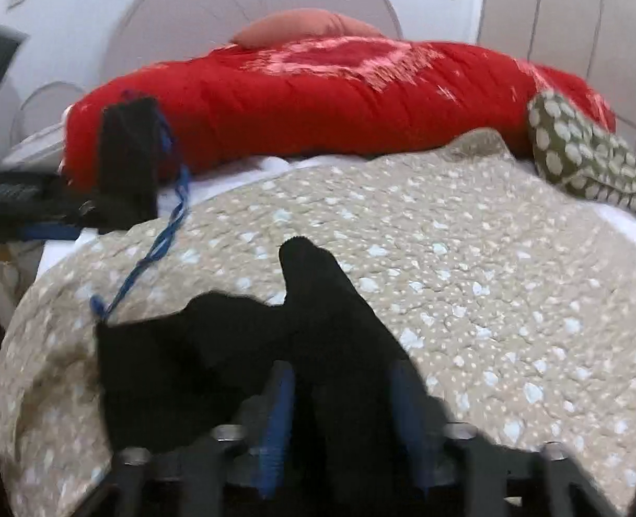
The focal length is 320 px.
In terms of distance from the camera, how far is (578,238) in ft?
1.046

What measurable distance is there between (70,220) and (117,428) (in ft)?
0.357

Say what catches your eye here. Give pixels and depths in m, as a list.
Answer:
- black pants [240,352]: 0.163 m
- bed [490,252]: 0.290 m

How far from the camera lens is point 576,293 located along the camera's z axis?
24.3 cm

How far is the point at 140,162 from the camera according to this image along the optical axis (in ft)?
0.996

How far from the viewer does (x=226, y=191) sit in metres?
0.360

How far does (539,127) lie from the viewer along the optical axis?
1.544ft

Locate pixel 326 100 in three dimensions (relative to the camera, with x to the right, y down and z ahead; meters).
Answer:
(0.009, -0.212, 0.396)

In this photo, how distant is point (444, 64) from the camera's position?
49.2 cm

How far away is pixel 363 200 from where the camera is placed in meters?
0.345

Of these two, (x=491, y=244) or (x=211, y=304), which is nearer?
(x=211, y=304)

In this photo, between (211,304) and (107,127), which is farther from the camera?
(107,127)

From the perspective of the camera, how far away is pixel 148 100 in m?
0.303

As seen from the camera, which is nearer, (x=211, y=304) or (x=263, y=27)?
(x=211, y=304)

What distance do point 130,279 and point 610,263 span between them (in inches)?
20.38

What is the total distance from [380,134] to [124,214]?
0.375 m

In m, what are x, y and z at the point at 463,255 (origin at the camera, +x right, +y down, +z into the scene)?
(0.137, -0.004, 0.284)

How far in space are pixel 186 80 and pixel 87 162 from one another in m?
0.159
